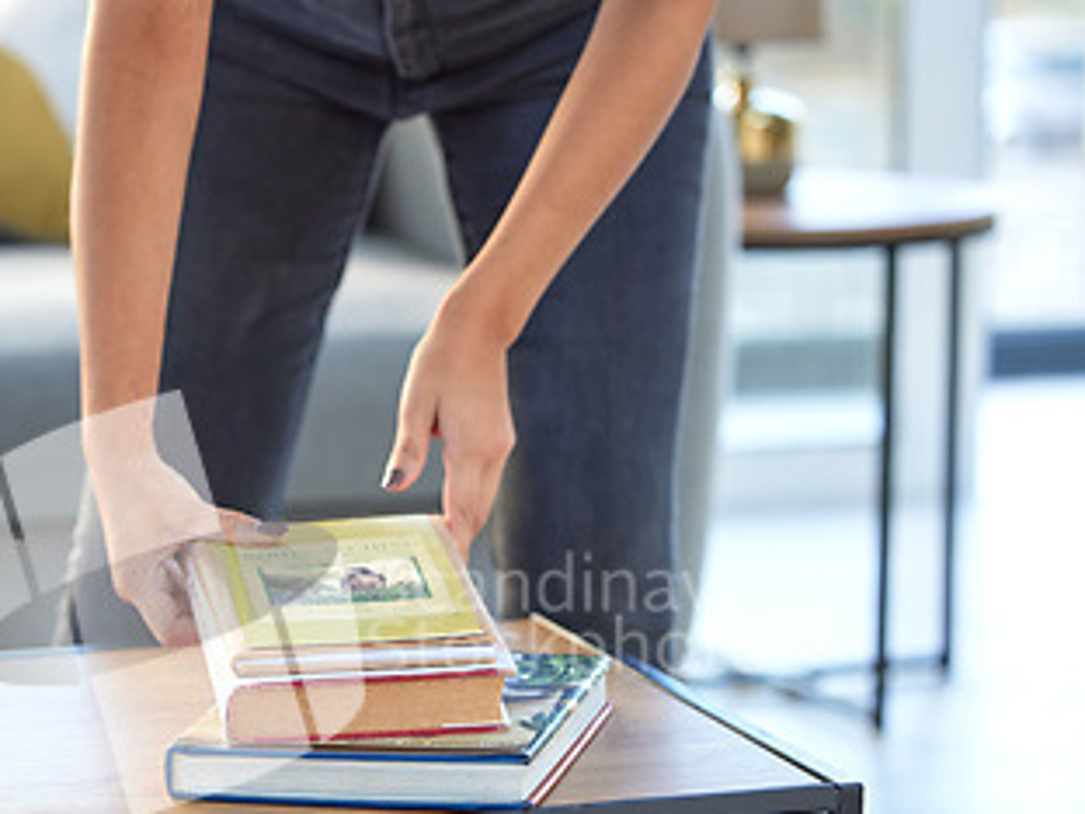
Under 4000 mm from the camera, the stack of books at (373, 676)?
yep
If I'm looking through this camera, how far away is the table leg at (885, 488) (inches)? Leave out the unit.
151.0
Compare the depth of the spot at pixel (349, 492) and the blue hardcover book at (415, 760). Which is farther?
spot at pixel (349, 492)
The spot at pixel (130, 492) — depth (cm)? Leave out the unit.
225.4
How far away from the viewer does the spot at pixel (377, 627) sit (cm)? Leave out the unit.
214.4
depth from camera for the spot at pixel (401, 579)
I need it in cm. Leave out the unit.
220.7
